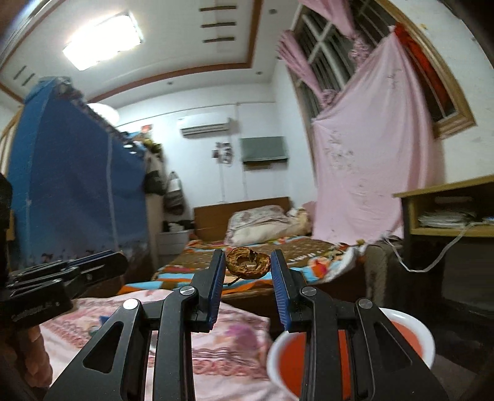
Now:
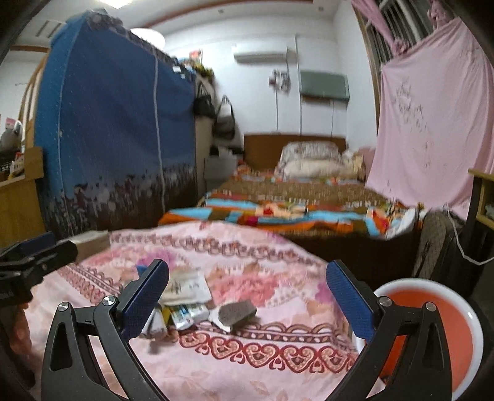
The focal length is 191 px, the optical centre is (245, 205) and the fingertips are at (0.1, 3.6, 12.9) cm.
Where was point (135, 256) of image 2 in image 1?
[98, 314]
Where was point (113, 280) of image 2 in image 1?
[83, 329]
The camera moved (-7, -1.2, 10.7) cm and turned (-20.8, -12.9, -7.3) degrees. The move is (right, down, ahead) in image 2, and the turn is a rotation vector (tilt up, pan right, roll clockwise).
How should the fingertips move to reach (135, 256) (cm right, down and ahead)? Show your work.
Match in image 1: (98, 314)
Lens distortion: too large to triangulate
Estimated depth ≈ 29.6 cm
Right of the camera ≈ -20.0 cm
Down from the camera ≈ 9.2 cm
From the fingertips = (right, down, depth) − fingertips = (-20.0, 9.2, 29.6) − (0.1, 3.6, 12.9) = (-20.1, 5.6, 16.7) cm
If I closed now, would that point be between the fingertips? no
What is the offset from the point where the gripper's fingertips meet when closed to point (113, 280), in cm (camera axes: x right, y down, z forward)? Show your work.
Match in image 1: (83, 329)
Lens distortion: too large to triangulate
Estimated depth ≈ 21.6 cm
Right of the camera ≈ -19.5 cm
Down from the camera ≈ 11.1 cm
From the fingertips = (right, down, depth) − fingertips = (-19.5, 11.1, 21.6) − (0.1, 3.6, 12.9) = (-19.6, 7.5, 8.7) cm
If I closed now, would that point be between the fingertips? no
